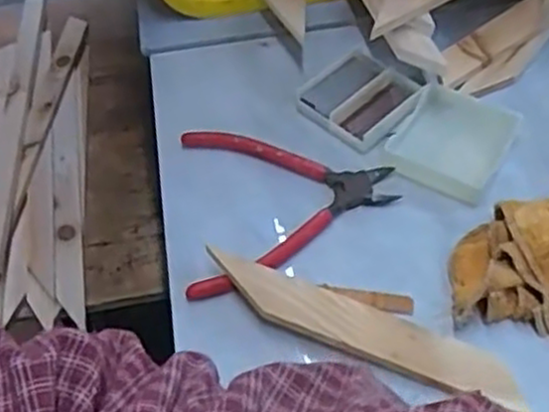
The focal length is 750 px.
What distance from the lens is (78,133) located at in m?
0.865

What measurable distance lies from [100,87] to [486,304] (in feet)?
2.155

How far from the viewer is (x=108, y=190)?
2.780ft

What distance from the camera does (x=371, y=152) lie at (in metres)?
0.512

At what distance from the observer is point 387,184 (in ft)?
1.628

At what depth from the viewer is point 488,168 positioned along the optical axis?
496mm

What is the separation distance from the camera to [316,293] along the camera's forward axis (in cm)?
43.3

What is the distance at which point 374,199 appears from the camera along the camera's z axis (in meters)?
0.486

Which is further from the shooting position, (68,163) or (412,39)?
(68,163)

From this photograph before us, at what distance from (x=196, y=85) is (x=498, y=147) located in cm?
23.3

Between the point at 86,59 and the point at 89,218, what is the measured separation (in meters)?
0.244

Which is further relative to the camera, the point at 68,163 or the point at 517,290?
the point at 68,163

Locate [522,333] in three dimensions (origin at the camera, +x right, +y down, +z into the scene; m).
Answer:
(0.142, 0.072, 0.424)

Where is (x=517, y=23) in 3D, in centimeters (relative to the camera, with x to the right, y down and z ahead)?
(18.3, -13.7, 55.8)

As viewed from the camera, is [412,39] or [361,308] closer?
[361,308]

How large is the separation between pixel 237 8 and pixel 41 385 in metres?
0.444

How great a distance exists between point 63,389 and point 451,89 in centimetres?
37.9

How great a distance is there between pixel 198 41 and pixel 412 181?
0.217 m

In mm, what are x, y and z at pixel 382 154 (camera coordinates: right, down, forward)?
(74, -35, 507)

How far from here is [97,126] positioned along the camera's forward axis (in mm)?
906

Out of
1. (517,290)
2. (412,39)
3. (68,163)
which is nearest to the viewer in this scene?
(517,290)

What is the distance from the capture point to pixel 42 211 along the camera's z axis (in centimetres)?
78.6

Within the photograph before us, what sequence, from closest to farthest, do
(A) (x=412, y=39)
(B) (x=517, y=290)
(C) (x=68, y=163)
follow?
1. (B) (x=517, y=290)
2. (A) (x=412, y=39)
3. (C) (x=68, y=163)
